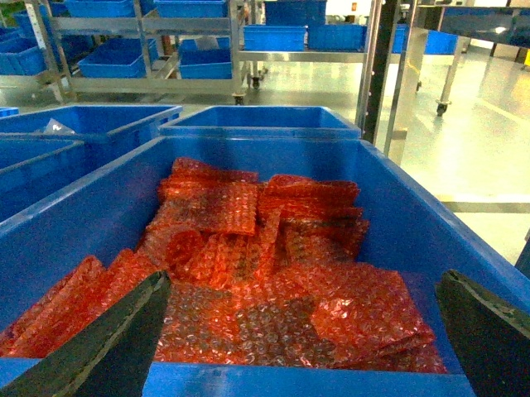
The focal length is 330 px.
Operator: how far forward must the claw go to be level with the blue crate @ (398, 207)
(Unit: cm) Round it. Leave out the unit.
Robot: 23
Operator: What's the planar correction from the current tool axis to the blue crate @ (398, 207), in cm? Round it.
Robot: right: 12 / down: 11
